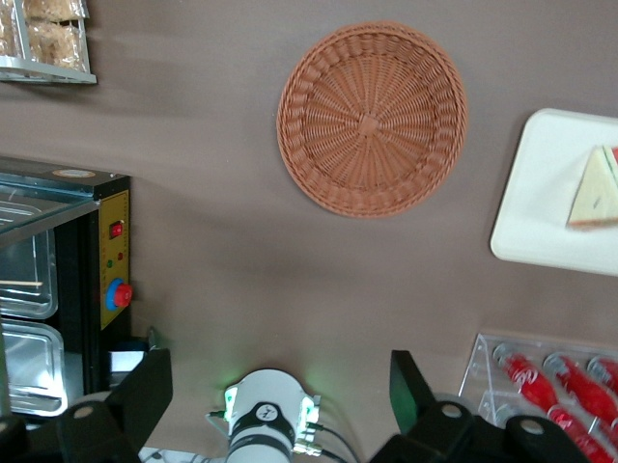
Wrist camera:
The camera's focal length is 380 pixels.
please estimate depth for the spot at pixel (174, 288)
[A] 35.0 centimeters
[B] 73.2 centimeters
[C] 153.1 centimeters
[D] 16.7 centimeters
[B]

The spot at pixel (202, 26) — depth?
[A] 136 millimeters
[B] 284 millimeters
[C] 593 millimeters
[C]

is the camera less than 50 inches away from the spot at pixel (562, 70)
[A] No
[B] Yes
[B]

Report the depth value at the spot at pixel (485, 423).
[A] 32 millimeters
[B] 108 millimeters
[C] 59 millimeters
[B]

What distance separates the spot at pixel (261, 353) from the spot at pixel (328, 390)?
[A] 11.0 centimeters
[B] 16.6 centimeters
[B]

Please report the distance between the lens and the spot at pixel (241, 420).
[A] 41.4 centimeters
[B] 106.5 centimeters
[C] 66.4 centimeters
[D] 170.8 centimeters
[C]

